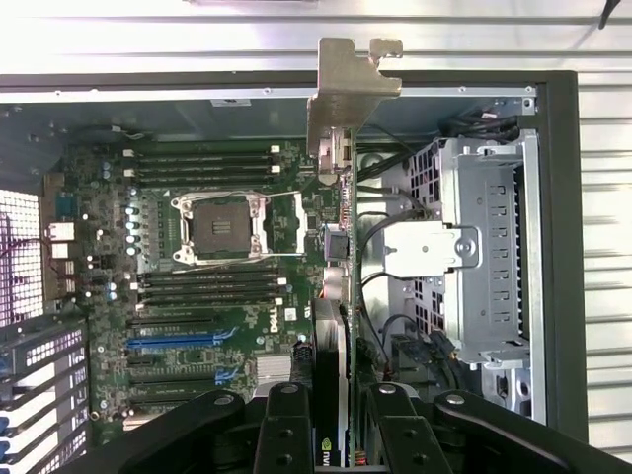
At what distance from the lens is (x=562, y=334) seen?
0.923 ft

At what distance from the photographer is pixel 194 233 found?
1.325ft

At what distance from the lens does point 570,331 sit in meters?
0.282

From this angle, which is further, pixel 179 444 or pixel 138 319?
pixel 138 319

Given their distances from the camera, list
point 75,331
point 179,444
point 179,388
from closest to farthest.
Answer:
point 179,444 < point 75,331 < point 179,388

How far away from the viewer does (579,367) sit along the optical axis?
284 mm

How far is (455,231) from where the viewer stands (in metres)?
0.343

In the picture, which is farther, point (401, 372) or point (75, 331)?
point (75, 331)

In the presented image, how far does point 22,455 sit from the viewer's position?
30.0cm

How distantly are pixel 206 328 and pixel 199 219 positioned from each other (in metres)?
0.114

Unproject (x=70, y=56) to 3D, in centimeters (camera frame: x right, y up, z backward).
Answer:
(-26.4, 20.0, -41.5)

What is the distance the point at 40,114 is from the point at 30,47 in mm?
196

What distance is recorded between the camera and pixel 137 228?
400 mm

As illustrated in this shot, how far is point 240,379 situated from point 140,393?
0.104m

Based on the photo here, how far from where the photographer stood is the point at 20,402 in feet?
0.985

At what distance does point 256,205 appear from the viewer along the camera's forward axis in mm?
403

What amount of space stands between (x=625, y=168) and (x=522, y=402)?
322mm

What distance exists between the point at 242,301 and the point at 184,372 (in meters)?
0.097

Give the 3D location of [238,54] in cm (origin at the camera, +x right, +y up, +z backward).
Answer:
(-8.5, 20.7, -42.8)

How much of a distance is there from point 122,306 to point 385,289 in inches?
11.05

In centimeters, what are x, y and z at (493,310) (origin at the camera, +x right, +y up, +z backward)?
(16.0, -6.2, -34.7)

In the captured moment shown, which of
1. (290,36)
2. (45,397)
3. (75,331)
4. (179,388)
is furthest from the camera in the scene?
(290,36)

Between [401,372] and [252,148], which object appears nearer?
[401,372]
